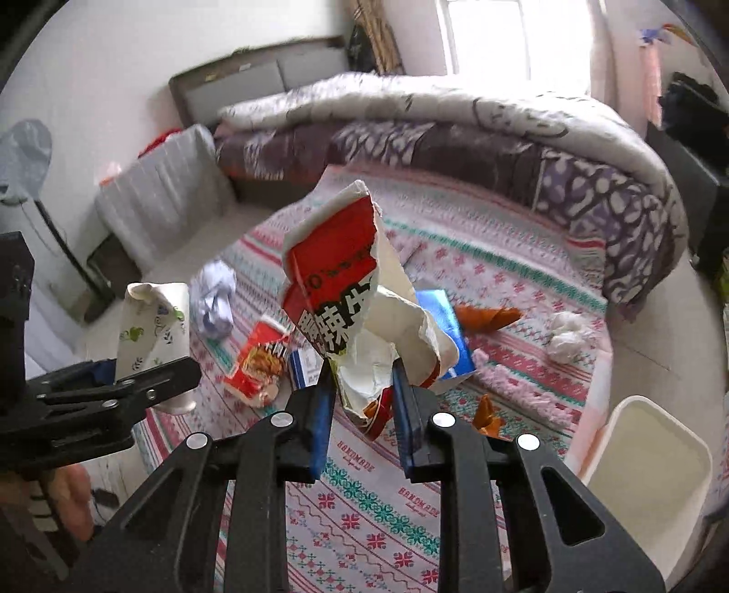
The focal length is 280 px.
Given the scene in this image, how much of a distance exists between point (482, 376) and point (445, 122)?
1.860 ft

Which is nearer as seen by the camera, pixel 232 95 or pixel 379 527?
pixel 379 527

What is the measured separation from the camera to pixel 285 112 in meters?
0.910

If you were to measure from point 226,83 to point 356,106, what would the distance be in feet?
4.284

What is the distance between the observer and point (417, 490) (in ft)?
0.639

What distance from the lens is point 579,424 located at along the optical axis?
0.619 ft

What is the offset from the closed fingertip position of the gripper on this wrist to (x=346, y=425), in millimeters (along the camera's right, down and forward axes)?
(-19, 84, 119)

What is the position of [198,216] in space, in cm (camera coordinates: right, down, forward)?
(-86.3, -42.1, 123.0)

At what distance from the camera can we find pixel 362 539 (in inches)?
6.70

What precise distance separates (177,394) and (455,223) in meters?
0.416

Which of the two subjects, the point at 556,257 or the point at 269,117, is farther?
the point at 269,117

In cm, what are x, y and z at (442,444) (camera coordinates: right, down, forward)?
(2.2, 4.2, 7.0)

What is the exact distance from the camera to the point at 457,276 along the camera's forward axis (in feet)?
1.129

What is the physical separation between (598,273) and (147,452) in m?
0.685

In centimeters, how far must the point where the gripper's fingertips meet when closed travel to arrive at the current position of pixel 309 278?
5.8

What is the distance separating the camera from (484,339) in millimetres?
281

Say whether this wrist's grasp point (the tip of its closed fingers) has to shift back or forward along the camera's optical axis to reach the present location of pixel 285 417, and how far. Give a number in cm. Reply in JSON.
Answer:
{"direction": "back", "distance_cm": 5.1}

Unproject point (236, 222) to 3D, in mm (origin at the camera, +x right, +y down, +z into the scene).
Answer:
(-625, -368, 1230)

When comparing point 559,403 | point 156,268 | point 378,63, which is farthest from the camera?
point 378,63

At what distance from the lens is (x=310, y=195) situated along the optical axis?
60.3 centimetres

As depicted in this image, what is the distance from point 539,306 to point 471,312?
3.69 inches

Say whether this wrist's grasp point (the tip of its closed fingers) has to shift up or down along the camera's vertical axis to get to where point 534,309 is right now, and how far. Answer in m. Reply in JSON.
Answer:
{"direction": "up", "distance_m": 0.024}

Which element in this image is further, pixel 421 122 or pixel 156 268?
pixel 156 268

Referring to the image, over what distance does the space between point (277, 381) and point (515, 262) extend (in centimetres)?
32.3

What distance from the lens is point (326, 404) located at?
9.1 centimetres

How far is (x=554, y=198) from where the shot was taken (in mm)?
387

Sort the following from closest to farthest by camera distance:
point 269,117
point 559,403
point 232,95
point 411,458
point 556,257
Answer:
1. point 411,458
2. point 559,403
3. point 556,257
4. point 269,117
5. point 232,95
